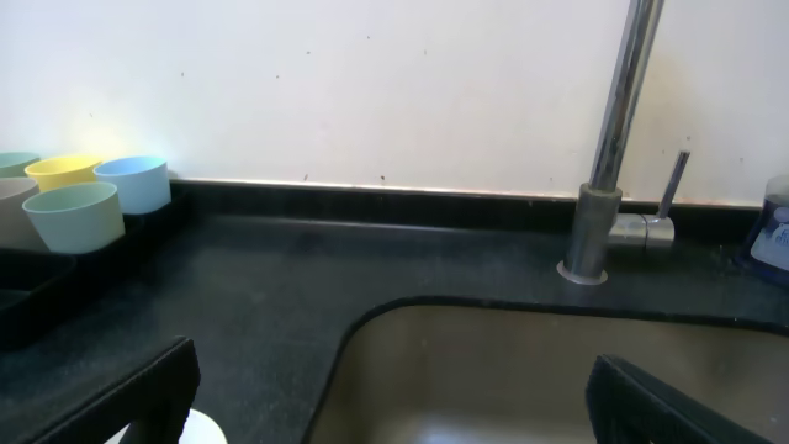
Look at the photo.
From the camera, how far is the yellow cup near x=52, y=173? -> Looking through the camera, the yellow cup near x=52, y=173 is about 46.2 centimeters away.
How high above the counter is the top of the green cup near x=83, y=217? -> Measured up from the counter, the highest point of the green cup near x=83, y=217 is at 8.5 centimeters.
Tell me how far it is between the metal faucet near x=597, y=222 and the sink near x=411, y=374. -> A straight line from the metal faucet near x=597, y=222 to the sink near x=411, y=374 would be 22.1 centimeters long.
